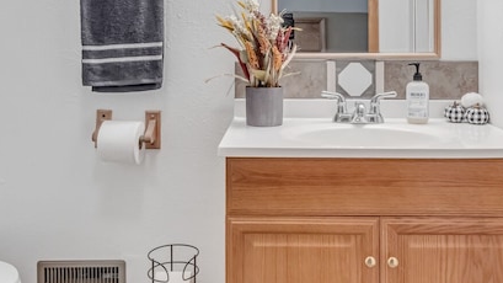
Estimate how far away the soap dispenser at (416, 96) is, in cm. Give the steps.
Edges: (417, 62), (417, 124)
Real size ≈ 21.8 cm
Size in pixels = 124 - 62 = 62 px
Focal length ≈ 700 px
Distance from the camera = focal length · real size / size in pixels = 700 · 21.8 / 62 = 246.1 cm
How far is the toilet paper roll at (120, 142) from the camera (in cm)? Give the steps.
Edges: (96, 150), (144, 150)
Real size ≈ 16.9 cm
Size in pixels = 144 - 96 = 48 px
Distance from the camera = focal length · real size / size in pixels = 700 · 16.9 / 48 = 246.5 cm
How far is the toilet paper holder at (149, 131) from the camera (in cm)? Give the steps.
Edges: (92, 131), (161, 133)
Real size ≈ 25.6 cm
Size in pixels = √((161 - 92)² + (133 - 131)²) = 69 px
Distance from the camera = focal length · real size / size in pixels = 700 · 25.6 / 69 = 259.7 cm
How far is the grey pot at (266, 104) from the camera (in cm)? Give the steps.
Edges: (264, 86), (264, 127)
Real size ≈ 14.2 cm
Size in pixels = 127 - 86 = 41 px
Distance from the camera = focal length · real size / size in pixels = 700 · 14.2 / 41 = 242.4 cm
